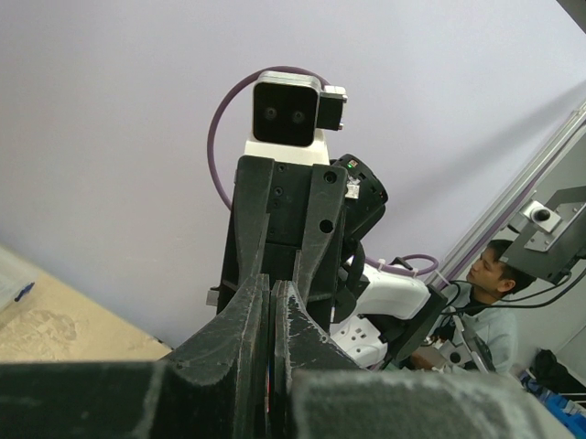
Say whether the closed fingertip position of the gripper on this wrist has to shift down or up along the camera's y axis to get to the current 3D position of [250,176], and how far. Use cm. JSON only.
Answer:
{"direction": "up", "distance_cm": 5.1}

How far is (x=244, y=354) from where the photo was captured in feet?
0.26

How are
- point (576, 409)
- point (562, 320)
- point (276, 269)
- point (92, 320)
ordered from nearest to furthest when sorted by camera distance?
point (276, 269), point (92, 320), point (576, 409), point (562, 320)

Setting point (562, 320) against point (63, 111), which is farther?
point (562, 320)

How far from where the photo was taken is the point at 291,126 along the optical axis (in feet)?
0.86

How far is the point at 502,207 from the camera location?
0.75 m

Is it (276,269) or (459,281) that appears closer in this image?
(276,269)

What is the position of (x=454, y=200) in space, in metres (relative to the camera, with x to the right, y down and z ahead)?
(0.313, -0.036, 0.761)

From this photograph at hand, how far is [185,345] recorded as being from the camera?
3.31 inches

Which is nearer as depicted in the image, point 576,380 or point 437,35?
point 437,35

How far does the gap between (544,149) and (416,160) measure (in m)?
0.25

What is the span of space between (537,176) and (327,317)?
674 mm

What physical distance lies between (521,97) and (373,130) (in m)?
0.28

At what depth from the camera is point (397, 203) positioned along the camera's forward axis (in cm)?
75.0

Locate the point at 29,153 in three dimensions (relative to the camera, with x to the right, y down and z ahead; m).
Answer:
(-0.462, -0.116, 0.686)

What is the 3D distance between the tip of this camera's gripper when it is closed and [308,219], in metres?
0.08

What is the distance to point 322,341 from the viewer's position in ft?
0.28

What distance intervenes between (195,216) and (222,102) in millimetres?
212

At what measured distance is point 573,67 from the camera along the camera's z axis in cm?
71.1

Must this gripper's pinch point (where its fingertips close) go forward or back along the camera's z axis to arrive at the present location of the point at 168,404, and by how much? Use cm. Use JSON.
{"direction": "back", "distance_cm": 11.0}

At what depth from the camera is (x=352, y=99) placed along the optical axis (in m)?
0.70

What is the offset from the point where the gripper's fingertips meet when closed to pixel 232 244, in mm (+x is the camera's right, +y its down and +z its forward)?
(-29, -11, 86)

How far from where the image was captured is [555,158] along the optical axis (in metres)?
0.72

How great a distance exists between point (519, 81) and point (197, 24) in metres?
0.58

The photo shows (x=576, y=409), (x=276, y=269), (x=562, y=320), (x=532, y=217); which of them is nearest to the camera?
(x=276, y=269)

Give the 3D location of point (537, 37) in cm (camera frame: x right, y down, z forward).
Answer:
(43.4, -32.3, 69.1)

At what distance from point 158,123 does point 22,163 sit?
0.824 feet
